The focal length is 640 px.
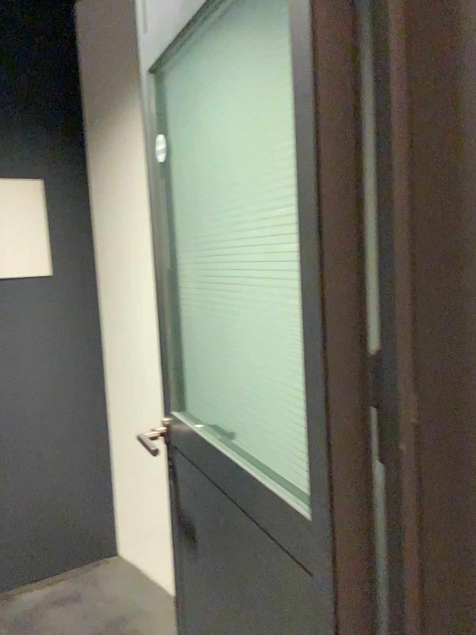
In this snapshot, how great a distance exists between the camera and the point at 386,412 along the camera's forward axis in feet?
2.55

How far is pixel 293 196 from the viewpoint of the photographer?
0.86m

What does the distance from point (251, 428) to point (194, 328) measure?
31 centimetres

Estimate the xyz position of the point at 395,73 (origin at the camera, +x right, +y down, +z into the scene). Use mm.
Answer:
(174, -269, 710)

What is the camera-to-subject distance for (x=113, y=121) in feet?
8.32

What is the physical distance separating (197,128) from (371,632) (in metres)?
0.89

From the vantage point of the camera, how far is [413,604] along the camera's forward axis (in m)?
0.76

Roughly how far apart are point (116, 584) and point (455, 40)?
8.93 feet

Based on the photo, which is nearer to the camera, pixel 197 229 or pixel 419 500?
pixel 419 500

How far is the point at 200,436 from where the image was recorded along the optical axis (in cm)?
131

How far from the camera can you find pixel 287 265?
2.94 feet

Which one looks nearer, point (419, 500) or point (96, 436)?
point (419, 500)

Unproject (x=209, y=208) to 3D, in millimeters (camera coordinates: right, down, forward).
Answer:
(-51, -198, 1170)

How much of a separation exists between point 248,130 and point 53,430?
230 cm

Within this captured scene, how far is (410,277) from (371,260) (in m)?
0.06

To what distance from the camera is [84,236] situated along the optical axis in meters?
2.97

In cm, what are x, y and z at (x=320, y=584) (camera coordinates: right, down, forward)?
(11, 37, 87)

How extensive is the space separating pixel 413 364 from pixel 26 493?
8.38ft

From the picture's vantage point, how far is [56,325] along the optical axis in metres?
2.94

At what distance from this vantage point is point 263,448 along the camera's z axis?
105 cm

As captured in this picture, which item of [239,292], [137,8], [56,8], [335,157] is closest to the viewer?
[335,157]

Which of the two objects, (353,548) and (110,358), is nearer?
(353,548)

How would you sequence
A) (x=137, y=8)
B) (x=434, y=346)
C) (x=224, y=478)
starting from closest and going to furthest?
(x=434, y=346), (x=224, y=478), (x=137, y=8)
